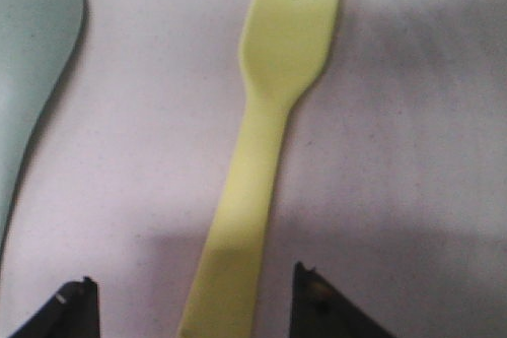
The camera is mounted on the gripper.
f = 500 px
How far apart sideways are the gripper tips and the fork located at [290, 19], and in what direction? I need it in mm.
28mm right
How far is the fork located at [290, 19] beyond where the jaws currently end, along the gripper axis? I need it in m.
0.054m
